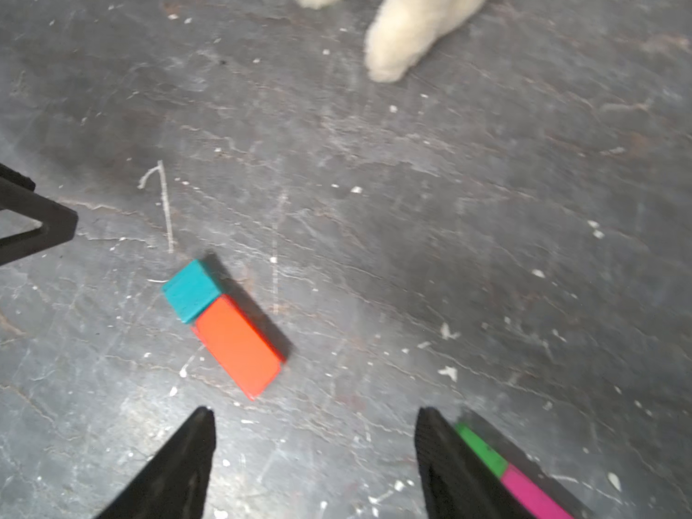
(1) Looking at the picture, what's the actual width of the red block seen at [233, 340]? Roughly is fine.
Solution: 3 cm, roughly.
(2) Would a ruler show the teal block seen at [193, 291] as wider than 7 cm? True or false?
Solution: false
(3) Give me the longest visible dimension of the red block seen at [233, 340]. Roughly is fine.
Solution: Roughly 6 cm at its longest.
